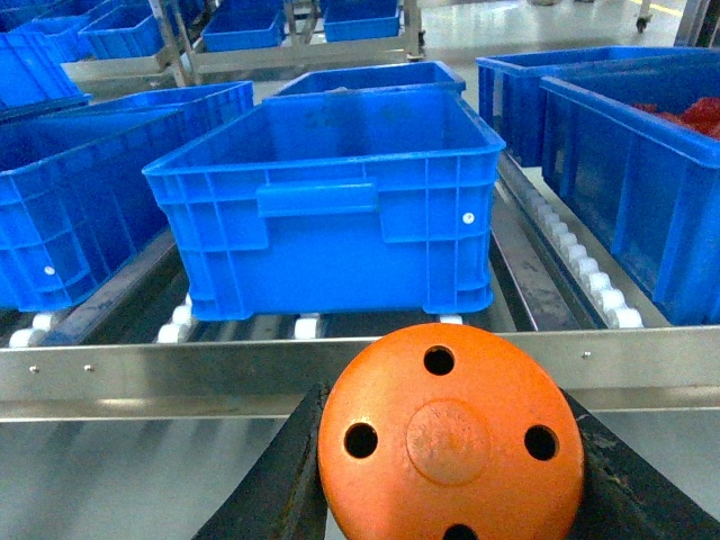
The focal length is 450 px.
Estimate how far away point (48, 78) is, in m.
1.131
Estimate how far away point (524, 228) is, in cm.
74.1
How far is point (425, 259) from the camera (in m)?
0.428
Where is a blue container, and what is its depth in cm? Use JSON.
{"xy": [345, 201], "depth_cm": 38.5}
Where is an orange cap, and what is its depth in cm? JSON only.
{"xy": [451, 438], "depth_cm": 6.9}
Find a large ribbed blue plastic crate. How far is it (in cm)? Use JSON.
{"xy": [511, 101], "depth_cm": 86.9}
